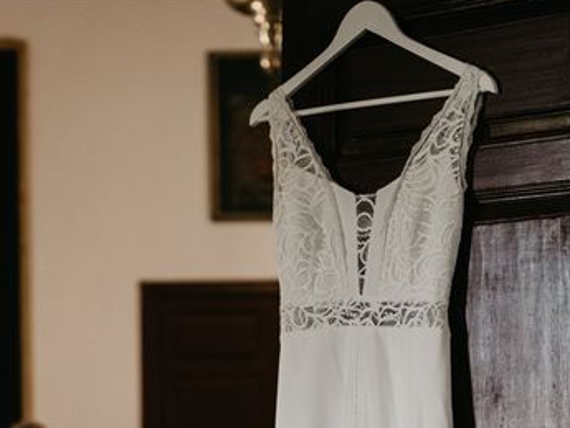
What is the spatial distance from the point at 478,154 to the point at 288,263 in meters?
0.42

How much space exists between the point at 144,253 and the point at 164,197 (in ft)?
1.06

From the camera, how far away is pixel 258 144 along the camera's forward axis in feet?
27.2

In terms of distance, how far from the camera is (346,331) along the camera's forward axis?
2.83 m

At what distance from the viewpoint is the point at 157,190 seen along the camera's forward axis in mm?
8358

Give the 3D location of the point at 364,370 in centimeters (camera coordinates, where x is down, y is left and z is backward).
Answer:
(28, -14, -279)

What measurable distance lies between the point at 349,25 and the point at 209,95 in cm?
550

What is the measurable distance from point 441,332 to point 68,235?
19.1ft

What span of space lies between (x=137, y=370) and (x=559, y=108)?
19.1 feet

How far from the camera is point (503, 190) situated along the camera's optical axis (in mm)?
2740

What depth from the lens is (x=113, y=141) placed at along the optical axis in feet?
27.4

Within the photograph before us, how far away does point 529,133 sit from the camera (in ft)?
8.95

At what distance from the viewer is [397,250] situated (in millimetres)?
2775

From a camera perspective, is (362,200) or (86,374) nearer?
(362,200)

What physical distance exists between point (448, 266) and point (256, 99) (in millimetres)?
5634

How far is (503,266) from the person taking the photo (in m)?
2.74

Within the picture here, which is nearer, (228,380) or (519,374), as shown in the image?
(519,374)

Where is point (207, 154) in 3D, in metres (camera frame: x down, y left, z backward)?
(-0.32, 0.42, -8.37)

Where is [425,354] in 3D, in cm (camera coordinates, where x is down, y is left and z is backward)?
(25, -25, -270)

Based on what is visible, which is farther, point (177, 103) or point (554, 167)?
point (177, 103)

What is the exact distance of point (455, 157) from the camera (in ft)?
8.98
